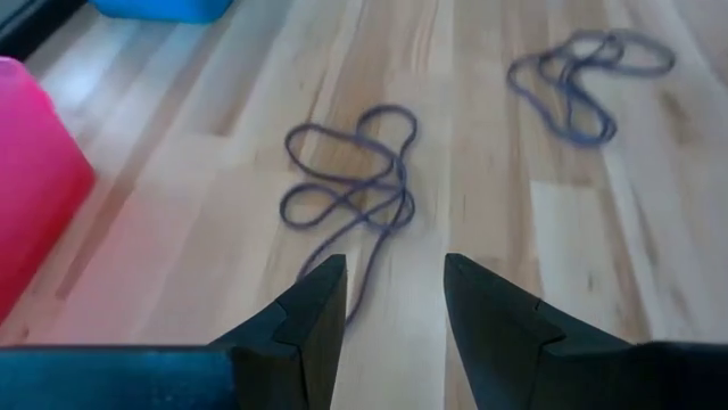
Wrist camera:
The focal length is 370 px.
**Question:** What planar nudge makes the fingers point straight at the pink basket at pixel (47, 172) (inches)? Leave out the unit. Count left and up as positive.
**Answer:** (6.6, 0.4)

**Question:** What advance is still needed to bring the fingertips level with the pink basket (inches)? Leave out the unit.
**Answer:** 3.0

